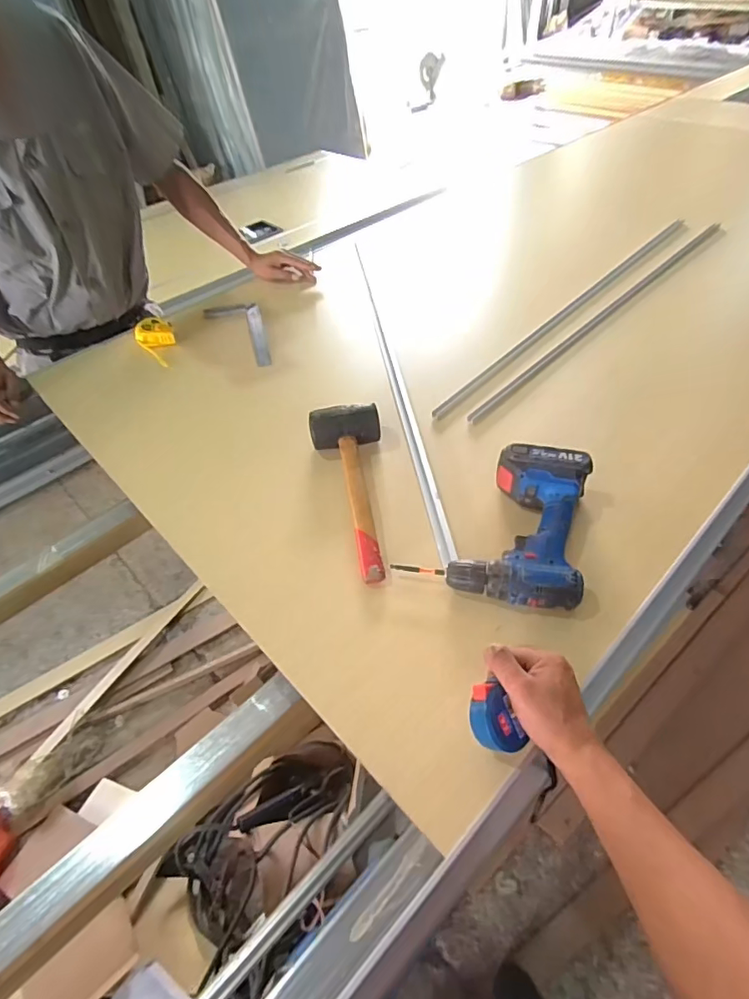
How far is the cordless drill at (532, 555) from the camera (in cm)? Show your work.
Edges: (514, 443), (514, 605)
Actual size ≈ 21.3 cm
Size in the image = 605 - 443 = 162 px
Focal length ≈ 510 px
Distance from the camera = focal length * actual size / size in the image = 510 * 21.3 / 162 = 67.1 cm
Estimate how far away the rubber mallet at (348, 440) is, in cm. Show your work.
Edges: (355, 404), (367, 584)
Actual size ≈ 25.8 cm
Size in the image = sqrt((367 - 355)^2 + (584 - 404)^2) = 180 px
Distance from the camera = focal length * actual size / size in the image = 510 * 25.8 / 180 = 73.1 cm
